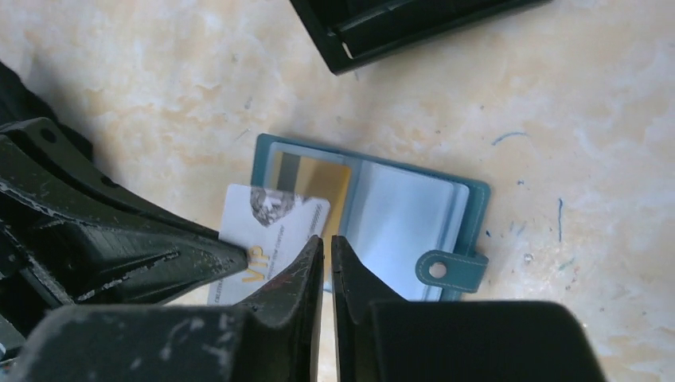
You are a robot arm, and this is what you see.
- I'd like the distance from the camera to the surface at (642, 61). Reply in plain English.
- Looks like 17.3 centimetres.
- In terms of distance from the camera, does the surface at (251, 19) exceed the surface at (624, 69)?
- Yep.
- Could you estimate how far the surface at (599, 118) is from the camera? Reply in plain English.
- Roughly 18.2 centimetres from the viewpoint.
- Looking at this photo, what's the depth of the surface at (282, 266)? Reply in plain English.
- Somewhere near 19.7 centimetres.
- From the viewpoint of this shot, is the surface at (516, 81) under 30 centimetres away?
- Yep.
